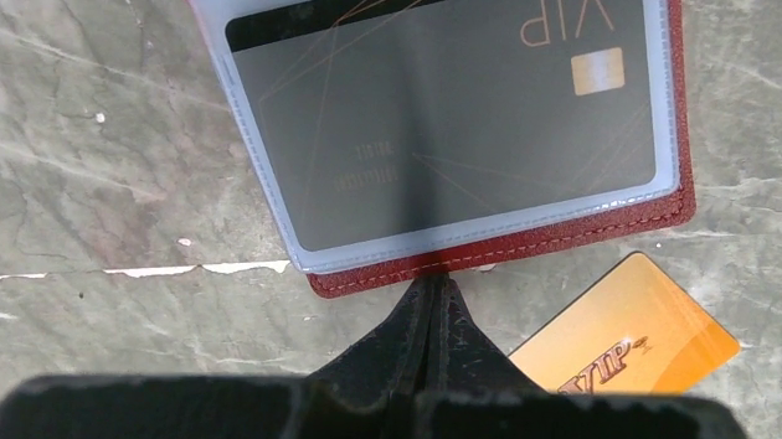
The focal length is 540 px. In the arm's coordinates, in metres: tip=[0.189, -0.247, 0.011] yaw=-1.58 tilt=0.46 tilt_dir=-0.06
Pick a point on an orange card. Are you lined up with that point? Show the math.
Orange card: at (631, 341)
Where the gripper would land: (438, 282)
Gap right in the picture ~ 0.059 m
Gap up in the picture ~ -0.022 m
Picture right, in the arm's axes = (cos(yaw), sin(yaw)) = (cos(-1.58), sin(-1.58)) = (-0.009, -1.000)
Picture up, in the arm's axes = (-sin(yaw), cos(yaw)) = (1.000, -0.009)
Move = gap right * picture right + gap up * picture up = 0.059 * (-0.009, -1.000) + (-0.022) * (1.000, -0.009) = (-0.023, -0.059) m
Goal = tip + move = (0.189, -0.247) + (-0.023, -0.059) = (0.166, -0.306) m
Distance to move = sqrt((-0.023)**2 + (-0.059)**2) = 0.063 m
Lined up (within 0.02 m)? 0.063 >= 0.02, so no
